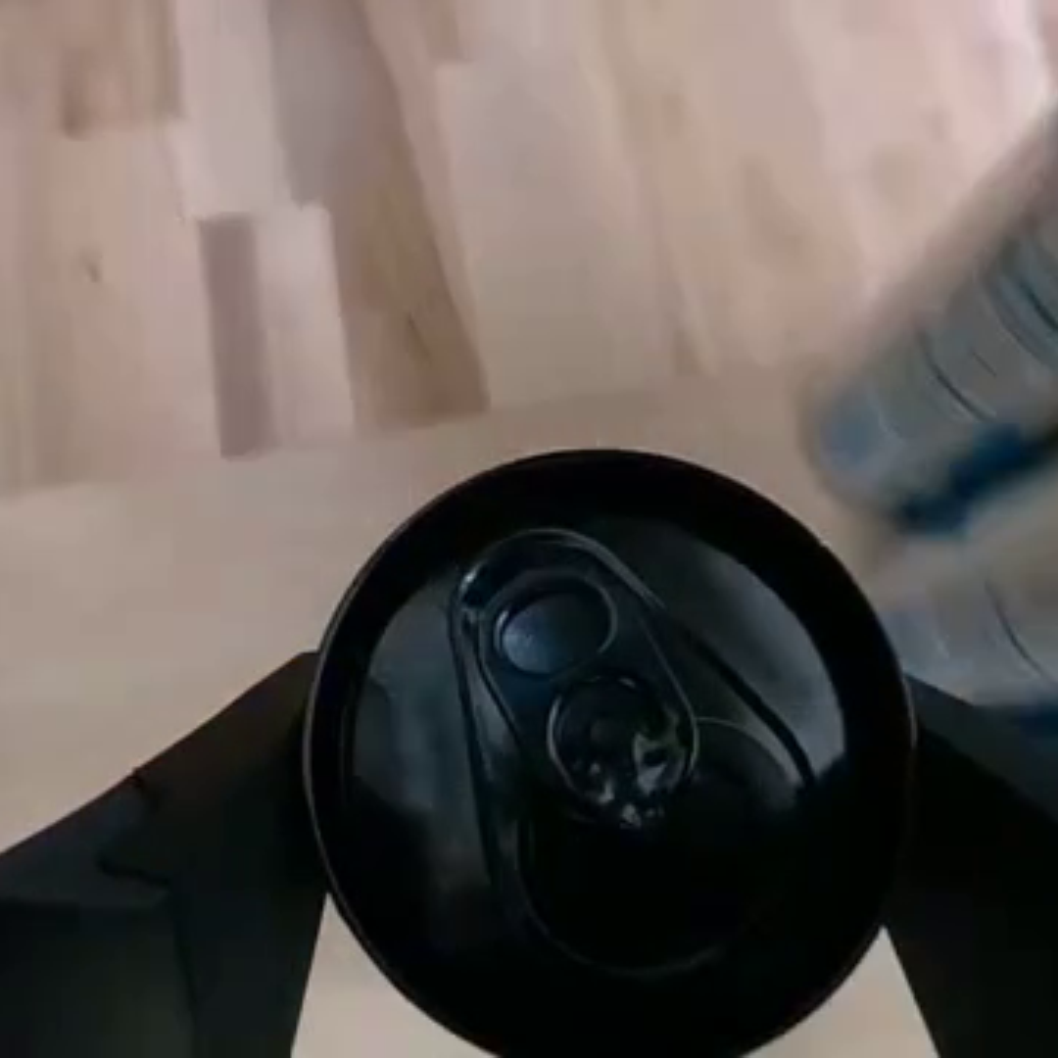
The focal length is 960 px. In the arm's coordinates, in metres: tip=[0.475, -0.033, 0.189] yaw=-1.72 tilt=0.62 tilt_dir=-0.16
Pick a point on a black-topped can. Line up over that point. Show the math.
Black-topped can: at (595, 747)
Spot straight below the gripper: (614, 690)
Offset right in the image ≈ -0.004 m
Offset up in the image ≈ -0.008 m
Image right, in the arm's axes = (cos(yaw), sin(yaw)) = (cos(-1.72), sin(-1.72)) = (-0.149, -0.989)
Image up, in the arm's axes = (-sin(yaw), cos(yaw)) = (0.989, -0.149)
Move = offset right × image right + offset up × image up = -0.004 × (-0.149, -0.989) + (-0.008) × (0.989, -0.149) = (-0.007, 0.005) m
Target = tip + move = (0.475, -0.033) + (-0.007, 0.005) = (0.468, -0.028) m
Distance to move = √((-0.007)² + 0.005²) = 0.009 m
Lined up to begin with (within 0.02 m)? 0.009 < 0.02, so yes
